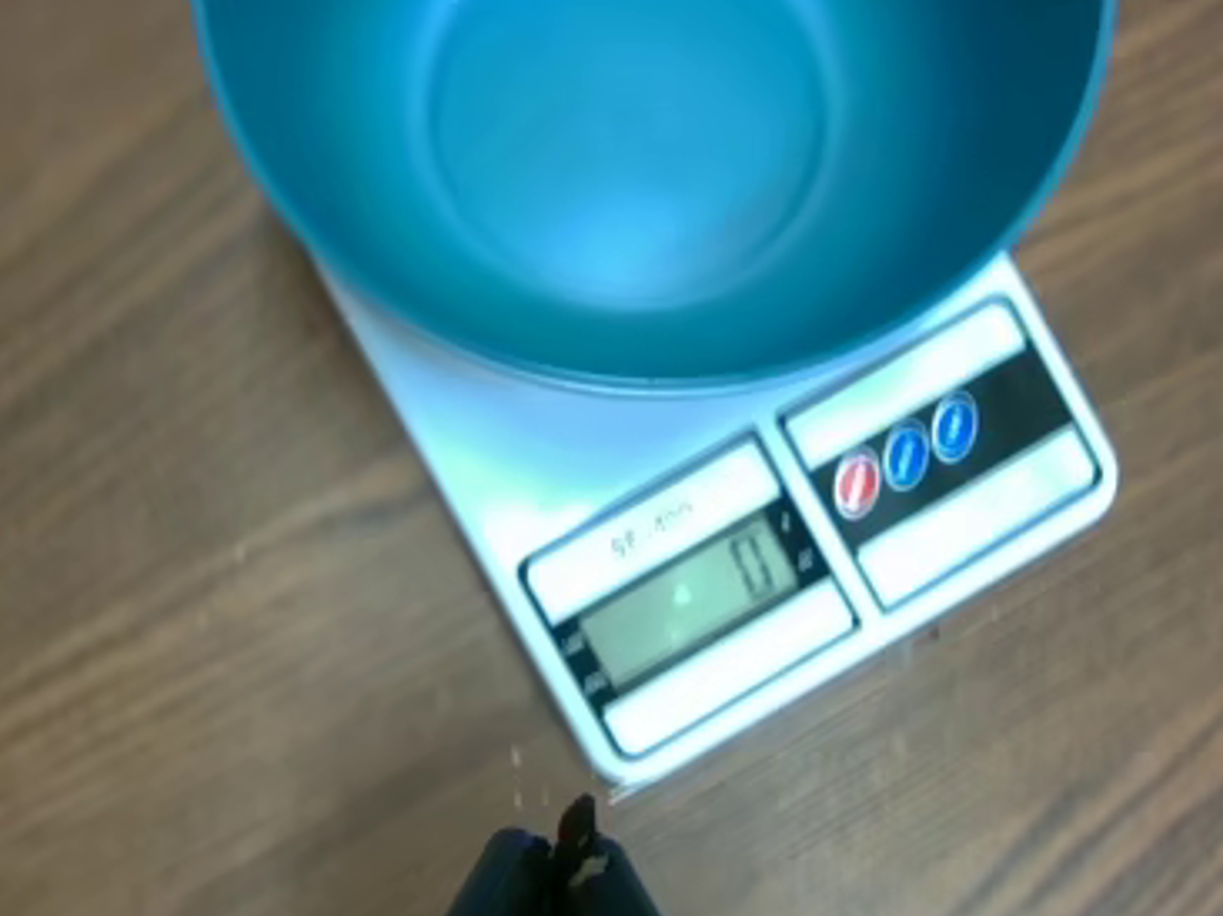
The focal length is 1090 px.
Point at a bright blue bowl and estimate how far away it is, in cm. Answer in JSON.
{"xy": [656, 132], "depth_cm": 25.5}
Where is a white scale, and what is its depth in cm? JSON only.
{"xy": [733, 533], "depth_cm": 26.3}
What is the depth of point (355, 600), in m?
0.28
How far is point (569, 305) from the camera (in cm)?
24.6
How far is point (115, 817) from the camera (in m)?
0.27
